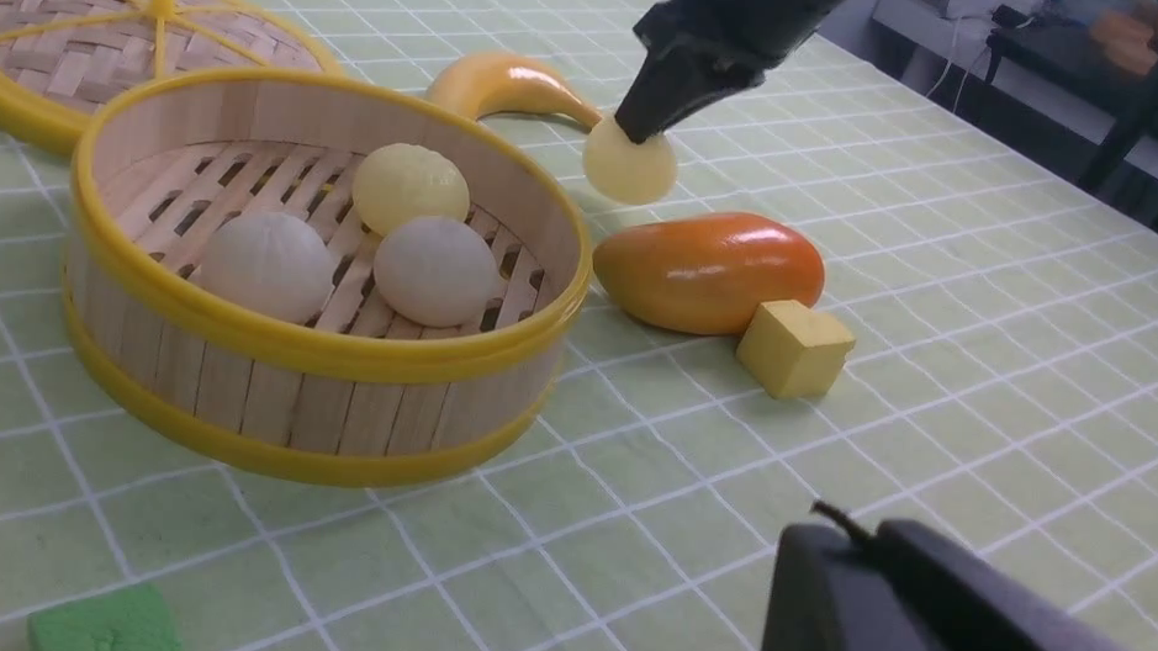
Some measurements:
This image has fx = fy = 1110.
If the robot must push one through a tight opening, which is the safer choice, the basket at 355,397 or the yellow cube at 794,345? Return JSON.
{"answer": "the yellow cube"}
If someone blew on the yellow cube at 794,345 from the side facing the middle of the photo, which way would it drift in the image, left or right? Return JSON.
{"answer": "right"}
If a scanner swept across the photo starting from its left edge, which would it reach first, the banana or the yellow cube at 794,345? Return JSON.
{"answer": "the banana"}
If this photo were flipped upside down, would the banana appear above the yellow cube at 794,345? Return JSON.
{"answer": "no"}
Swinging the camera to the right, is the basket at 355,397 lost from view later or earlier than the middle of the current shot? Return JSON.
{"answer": "earlier"}
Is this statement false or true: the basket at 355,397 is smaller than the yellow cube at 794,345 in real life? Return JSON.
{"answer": "false"}
